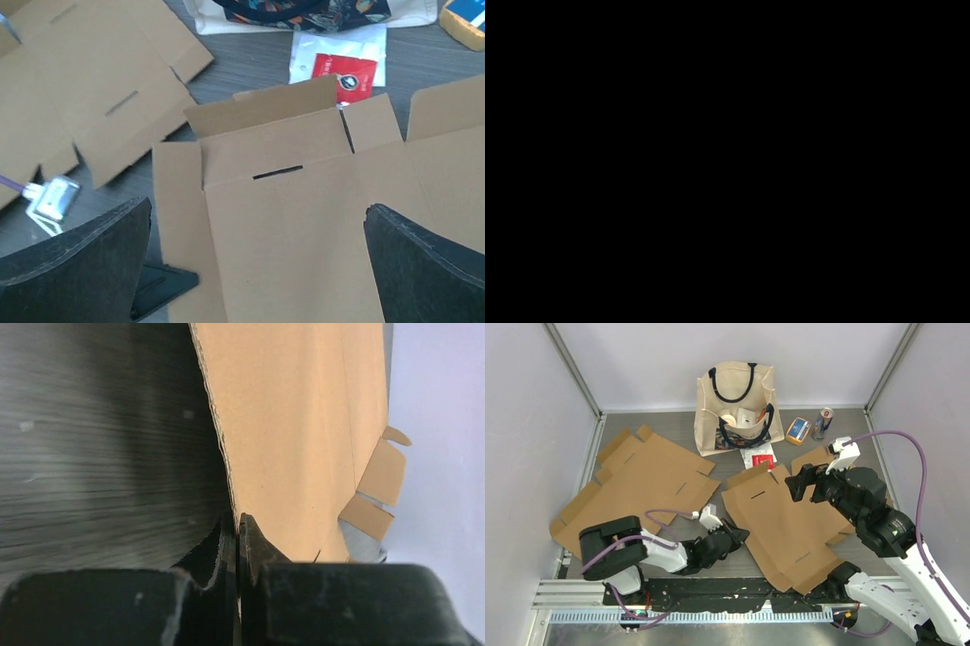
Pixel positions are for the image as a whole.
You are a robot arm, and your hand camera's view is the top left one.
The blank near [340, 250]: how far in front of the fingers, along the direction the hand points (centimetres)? 11.4 centimetres.
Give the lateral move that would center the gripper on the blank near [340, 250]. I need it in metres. Right: 0.087 metres.
